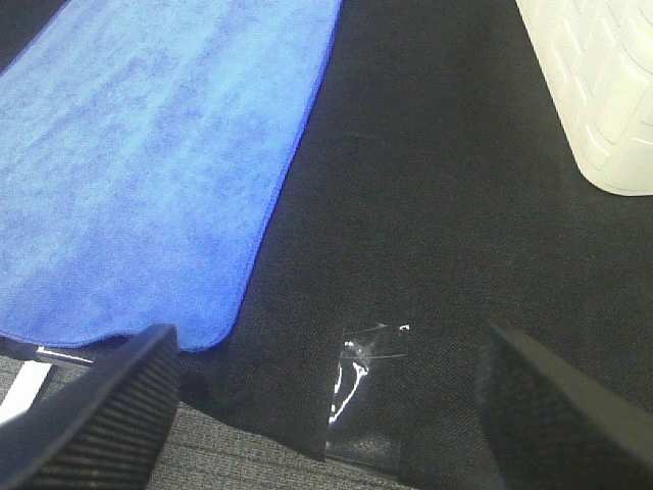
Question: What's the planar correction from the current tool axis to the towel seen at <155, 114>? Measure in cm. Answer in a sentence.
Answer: The end effector points straight at the towel seen at <155, 114> after shifting 15.0 cm to the left and 0.0 cm up.

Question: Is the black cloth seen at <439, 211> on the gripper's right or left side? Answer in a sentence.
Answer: Relative to my fingers, the black cloth seen at <439, 211> is on my right.

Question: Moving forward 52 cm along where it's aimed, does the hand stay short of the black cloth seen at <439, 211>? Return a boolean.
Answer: false

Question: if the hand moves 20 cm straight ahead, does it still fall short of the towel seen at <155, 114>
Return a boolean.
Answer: true

